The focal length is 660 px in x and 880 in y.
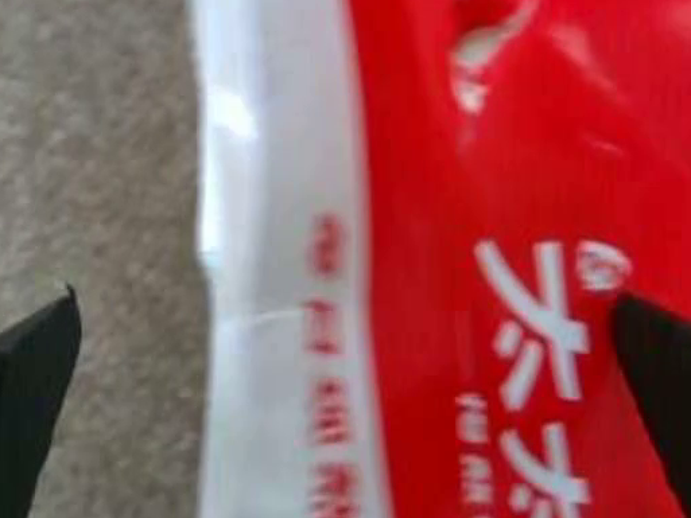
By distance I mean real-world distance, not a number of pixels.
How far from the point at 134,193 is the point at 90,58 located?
0.023 metres

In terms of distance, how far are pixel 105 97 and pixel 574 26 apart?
92 mm

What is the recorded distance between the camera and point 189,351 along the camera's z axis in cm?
13.4

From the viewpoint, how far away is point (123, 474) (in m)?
0.133

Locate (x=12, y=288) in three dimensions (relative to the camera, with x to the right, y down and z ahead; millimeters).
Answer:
(-72, 5, 136)

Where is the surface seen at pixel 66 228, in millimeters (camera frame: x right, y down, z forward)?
(-59, -5, 136)

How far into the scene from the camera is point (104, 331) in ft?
0.441

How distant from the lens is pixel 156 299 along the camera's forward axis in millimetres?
134

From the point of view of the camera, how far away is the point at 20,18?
0.137m

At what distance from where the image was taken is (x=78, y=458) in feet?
0.439

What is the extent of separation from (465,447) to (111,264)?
77 millimetres

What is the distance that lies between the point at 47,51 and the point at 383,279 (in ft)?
0.262

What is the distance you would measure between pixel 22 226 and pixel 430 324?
8.7 centimetres

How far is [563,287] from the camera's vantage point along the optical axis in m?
0.125

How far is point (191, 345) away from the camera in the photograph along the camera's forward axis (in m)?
0.134

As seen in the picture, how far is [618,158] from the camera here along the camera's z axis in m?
0.123

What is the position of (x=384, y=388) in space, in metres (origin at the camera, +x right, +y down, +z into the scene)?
(0.007, 0.018, 0.121)
